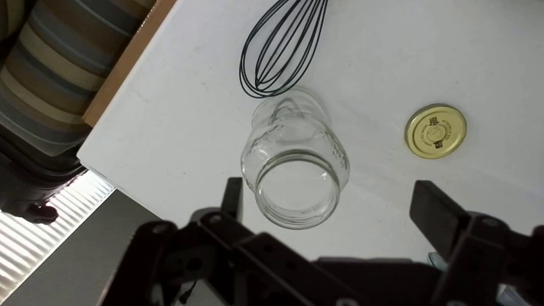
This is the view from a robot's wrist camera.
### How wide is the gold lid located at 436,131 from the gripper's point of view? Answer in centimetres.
6.8 centimeters

